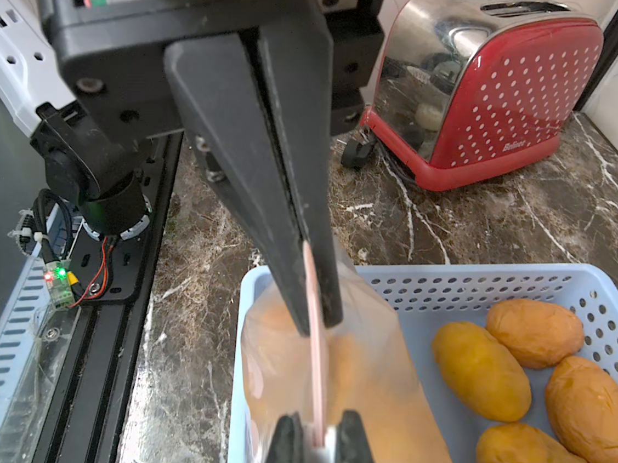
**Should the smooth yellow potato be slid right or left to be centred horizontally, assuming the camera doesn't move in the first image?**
left

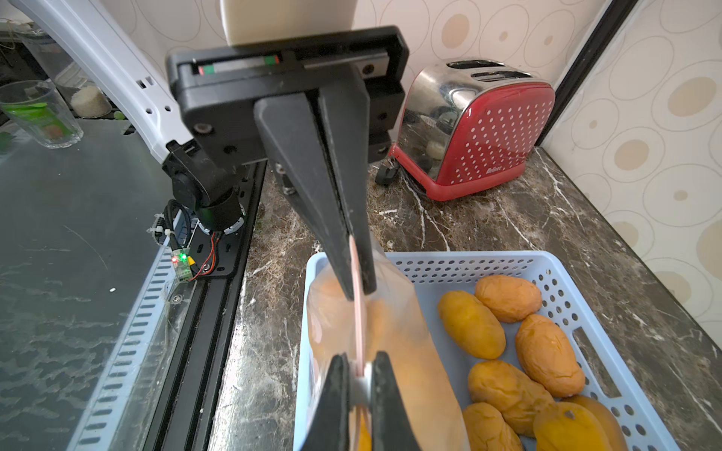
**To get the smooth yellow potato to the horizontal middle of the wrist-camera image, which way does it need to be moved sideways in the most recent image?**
left

